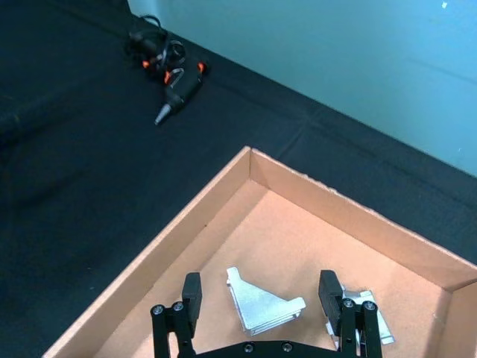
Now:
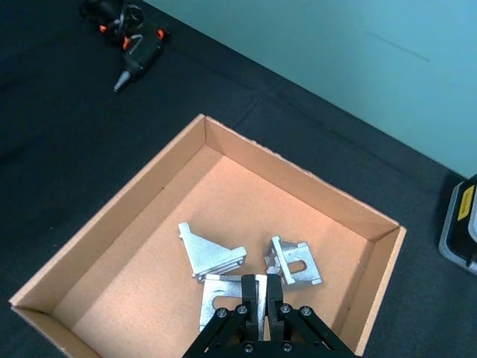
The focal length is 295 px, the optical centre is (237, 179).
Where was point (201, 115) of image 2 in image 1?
[247, 148]
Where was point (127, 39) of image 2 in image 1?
[168, 73]
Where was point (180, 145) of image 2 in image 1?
[225, 179]
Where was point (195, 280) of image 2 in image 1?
[245, 335]
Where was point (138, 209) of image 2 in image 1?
[180, 249]
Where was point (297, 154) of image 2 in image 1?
[348, 188]
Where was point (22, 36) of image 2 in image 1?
[70, 75]
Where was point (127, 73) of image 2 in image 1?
[168, 106]
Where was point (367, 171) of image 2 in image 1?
[431, 207]
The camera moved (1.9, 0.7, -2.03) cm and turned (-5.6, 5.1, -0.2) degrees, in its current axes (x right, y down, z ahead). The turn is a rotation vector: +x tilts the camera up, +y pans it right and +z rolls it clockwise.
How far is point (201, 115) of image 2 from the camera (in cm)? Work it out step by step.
In image 1: (247, 148)
Lens distortion: small
Without the rotation = (247, 148) rotated by (5.6, -5.1, 0.2) degrees = (221, 118)
Parallax in x = 221 − 201 = 20 px
Pixels from centre = 221 − 237 = -16 px
Depth = (focal length × move right − pixels from centre × move ahead) / parallax = (295 × 1.9 − (-16) × (-2.03)) / 20 = (560.5 − 32.48) / 20 = 528.02 / 20 = 26.4 cm
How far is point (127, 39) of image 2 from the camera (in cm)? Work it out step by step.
In image 1: (168, 73)
Lens distortion: small
Without the rotation = (168, 73) rotated by (5.6, -5.1, 0.2) degrees = (136, 36)
Parallax in x = 136 − 127 = 9 px, too small to triangulate
Depth ≈ 35.2 cm
